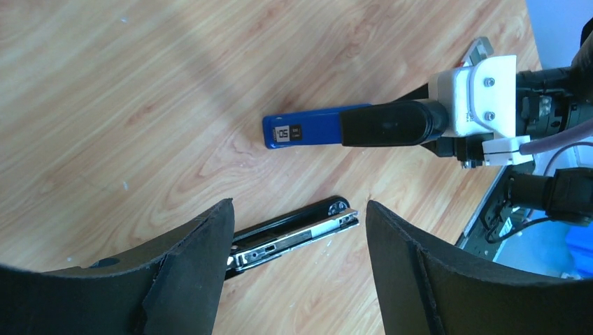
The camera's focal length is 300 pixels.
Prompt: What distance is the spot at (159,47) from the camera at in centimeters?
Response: 24.0cm

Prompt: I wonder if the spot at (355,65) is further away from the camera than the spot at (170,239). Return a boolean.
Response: true

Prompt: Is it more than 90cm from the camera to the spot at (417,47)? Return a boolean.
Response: false

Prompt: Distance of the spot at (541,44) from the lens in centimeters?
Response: 62.6cm

